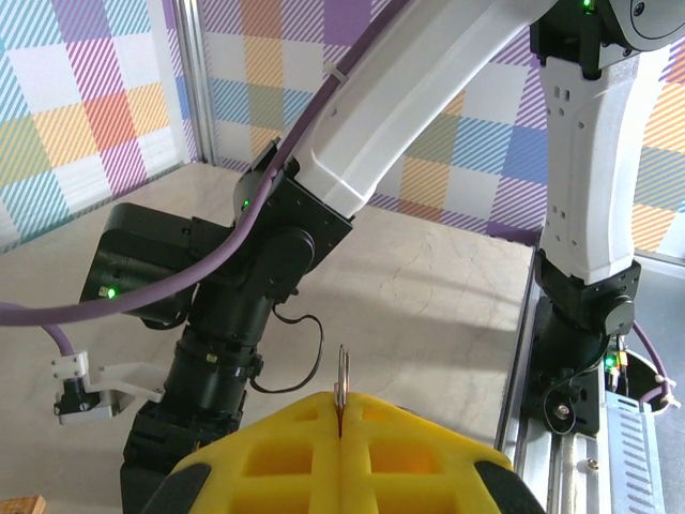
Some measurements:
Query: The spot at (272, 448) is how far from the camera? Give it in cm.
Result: 7.2
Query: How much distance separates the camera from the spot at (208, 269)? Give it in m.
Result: 0.225
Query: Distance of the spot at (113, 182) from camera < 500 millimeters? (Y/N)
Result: N
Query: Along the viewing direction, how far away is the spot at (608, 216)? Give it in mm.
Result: 333
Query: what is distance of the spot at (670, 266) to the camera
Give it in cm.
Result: 64.2
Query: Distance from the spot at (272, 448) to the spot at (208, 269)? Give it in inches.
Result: 6.5
